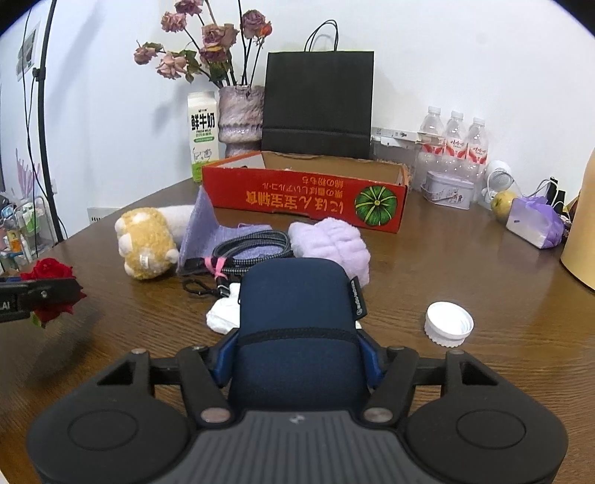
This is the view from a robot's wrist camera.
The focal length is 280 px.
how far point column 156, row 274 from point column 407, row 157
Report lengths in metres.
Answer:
0.549 metres
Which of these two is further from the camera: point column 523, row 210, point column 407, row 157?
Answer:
point column 407, row 157
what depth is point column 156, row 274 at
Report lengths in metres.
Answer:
0.242 metres
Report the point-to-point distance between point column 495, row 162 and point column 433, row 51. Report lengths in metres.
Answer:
0.325 metres
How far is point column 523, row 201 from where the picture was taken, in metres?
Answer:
0.389 metres
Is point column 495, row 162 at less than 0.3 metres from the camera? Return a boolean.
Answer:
false
